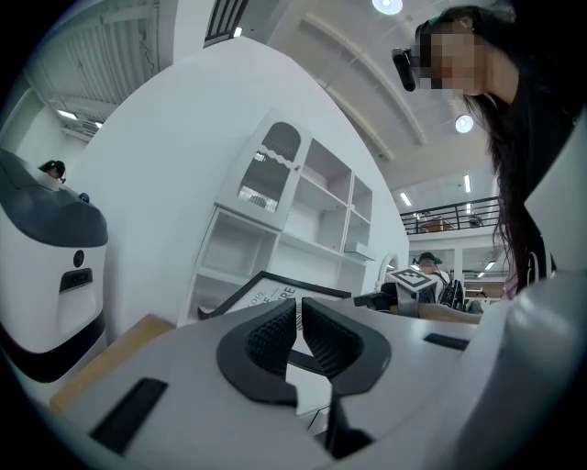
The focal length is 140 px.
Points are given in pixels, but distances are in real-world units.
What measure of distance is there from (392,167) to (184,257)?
643.2 cm

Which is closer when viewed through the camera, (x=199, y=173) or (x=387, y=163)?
(x=199, y=173)

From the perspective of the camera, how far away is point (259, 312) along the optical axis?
0.082 metres

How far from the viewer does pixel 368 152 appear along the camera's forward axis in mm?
1687

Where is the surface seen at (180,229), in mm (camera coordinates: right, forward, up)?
(-598, 605, 24)

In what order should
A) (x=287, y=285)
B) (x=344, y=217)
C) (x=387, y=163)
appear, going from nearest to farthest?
(x=287, y=285) → (x=344, y=217) → (x=387, y=163)

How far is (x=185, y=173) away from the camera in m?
0.628

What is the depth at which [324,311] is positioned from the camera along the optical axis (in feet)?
0.271

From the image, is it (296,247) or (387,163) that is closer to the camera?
(296,247)

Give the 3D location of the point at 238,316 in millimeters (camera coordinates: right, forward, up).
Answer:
(-36, 76, -52)

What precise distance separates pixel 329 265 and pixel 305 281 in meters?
0.253

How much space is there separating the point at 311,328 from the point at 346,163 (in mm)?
1069

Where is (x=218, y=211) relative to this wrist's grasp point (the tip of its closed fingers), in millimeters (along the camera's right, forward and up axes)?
(-298, 379, 138)

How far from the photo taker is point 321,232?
1.000m

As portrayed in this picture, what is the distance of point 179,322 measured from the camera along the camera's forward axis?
1.197 ft

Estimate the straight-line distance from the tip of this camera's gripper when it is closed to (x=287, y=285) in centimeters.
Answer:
17.1

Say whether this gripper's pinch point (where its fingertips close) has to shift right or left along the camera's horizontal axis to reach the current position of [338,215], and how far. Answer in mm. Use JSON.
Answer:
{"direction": "right", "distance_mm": 294}

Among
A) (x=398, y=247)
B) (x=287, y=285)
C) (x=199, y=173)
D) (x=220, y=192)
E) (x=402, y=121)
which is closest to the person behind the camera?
(x=287, y=285)

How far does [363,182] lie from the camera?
3.324 feet

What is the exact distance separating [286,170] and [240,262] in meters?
0.557

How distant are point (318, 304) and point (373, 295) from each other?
13.6cm

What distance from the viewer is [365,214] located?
1.065 m

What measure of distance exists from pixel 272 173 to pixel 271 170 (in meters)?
0.019

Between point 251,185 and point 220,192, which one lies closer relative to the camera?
point 220,192

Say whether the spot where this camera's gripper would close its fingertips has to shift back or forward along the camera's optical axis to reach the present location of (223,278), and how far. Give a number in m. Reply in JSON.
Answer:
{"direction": "forward", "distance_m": 0.380}

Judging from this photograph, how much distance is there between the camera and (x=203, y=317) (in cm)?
48.0

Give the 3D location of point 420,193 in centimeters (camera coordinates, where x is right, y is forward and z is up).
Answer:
(497.0, 423.4, 159.5)
